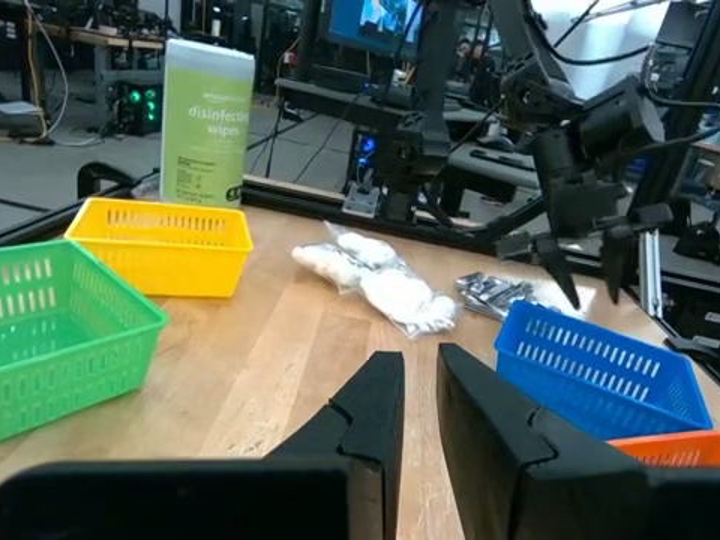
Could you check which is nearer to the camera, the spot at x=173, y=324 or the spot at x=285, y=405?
The spot at x=285, y=405

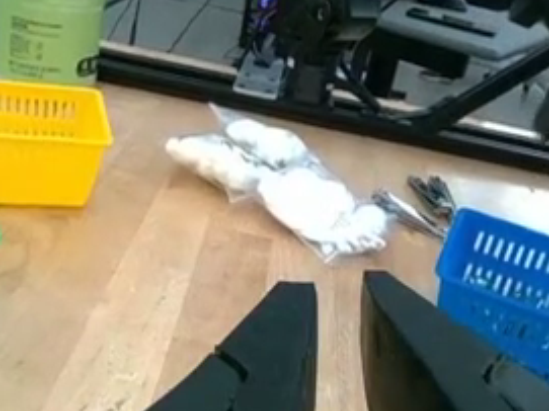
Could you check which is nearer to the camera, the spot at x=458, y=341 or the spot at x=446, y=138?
The spot at x=458, y=341

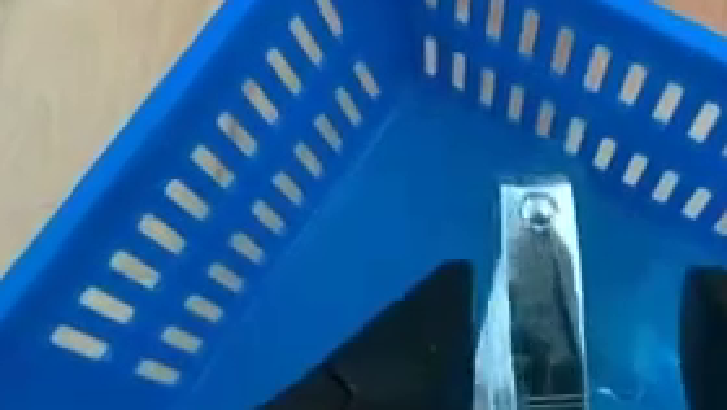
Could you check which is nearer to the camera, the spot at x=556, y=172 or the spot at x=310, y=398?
The spot at x=310, y=398

